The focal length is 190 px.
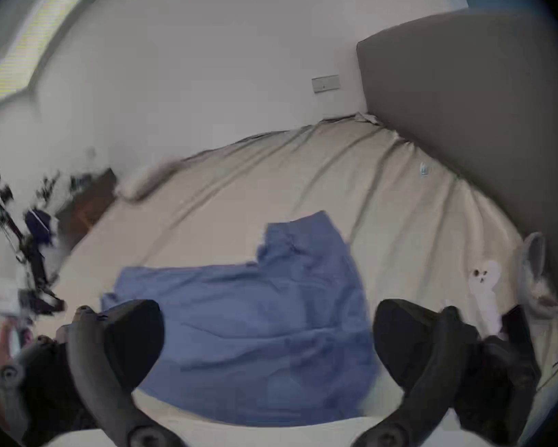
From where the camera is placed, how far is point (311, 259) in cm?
39.4

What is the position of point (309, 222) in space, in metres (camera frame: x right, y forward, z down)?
(0.076, 0.485, -0.003)

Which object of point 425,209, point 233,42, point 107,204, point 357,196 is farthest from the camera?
point 107,204

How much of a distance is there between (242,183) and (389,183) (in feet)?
1.838

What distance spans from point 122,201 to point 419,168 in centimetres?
170.9

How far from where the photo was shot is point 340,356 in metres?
0.245

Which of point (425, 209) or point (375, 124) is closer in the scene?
point (425, 209)

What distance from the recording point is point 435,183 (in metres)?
0.449

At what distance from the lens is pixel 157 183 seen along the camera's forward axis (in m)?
1.062

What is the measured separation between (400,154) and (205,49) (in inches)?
50.15

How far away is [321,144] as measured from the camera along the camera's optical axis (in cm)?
89.2

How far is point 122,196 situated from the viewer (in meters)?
1.082

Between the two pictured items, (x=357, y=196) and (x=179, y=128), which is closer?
(x=357, y=196)

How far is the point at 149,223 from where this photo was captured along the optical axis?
2.586 feet

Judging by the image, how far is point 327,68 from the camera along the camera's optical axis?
92.6cm

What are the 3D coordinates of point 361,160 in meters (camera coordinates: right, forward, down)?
(0.311, 0.659, -0.229)

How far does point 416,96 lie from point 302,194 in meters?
0.596

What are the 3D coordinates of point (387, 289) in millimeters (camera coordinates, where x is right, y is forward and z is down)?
(195, 305, 120)

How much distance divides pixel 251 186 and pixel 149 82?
1207mm

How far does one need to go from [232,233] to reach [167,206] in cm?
53.4

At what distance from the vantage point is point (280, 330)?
0.978 ft

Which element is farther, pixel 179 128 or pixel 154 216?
pixel 179 128

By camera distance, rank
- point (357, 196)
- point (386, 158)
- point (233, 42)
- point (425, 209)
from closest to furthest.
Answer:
point (425, 209)
point (357, 196)
point (386, 158)
point (233, 42)
